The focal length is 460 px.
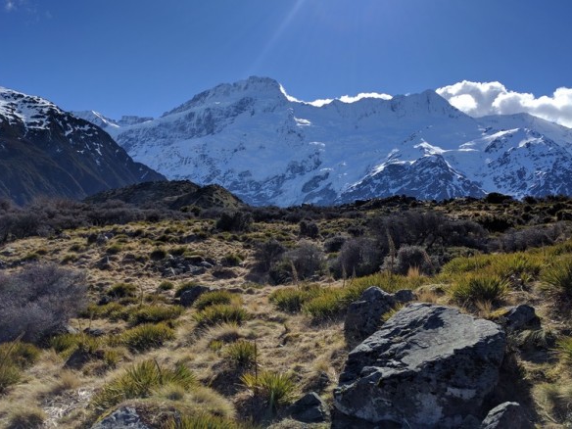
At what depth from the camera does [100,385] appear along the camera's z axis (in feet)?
24.9

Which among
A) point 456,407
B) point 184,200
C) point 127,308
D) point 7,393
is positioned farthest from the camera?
point 184,200

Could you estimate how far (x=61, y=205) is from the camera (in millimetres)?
48724

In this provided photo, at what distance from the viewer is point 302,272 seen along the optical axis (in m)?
19.1

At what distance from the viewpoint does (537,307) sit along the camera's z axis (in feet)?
23.3

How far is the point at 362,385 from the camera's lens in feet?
16.9

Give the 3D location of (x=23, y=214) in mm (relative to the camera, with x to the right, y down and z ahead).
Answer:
(-19336, -27, 34816)

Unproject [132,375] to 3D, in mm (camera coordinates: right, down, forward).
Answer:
(-2175, 2294, 6651)

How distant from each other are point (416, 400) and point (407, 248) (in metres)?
11.4

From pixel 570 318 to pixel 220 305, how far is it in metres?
7.92

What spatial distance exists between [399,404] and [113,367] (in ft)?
18.9

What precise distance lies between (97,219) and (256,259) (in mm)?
24481

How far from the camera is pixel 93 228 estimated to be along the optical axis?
34995 millimetres

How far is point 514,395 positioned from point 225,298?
9.20 m

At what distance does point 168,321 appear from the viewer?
38.3ft

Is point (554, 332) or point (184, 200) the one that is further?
point (184, 200)

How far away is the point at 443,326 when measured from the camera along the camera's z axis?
5701 mm

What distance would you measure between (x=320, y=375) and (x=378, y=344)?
3.89 ft

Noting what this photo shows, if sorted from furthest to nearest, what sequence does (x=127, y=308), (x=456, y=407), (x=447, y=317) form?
(x=127, y=308) > (x=447, y=317) > (x=456, y=407)

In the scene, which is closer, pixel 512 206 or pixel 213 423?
pixel 213 423

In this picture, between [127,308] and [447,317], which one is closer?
[447,317]

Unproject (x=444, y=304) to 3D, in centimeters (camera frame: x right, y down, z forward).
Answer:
(265, 150, 758)

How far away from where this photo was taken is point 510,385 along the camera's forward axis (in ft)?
16.6
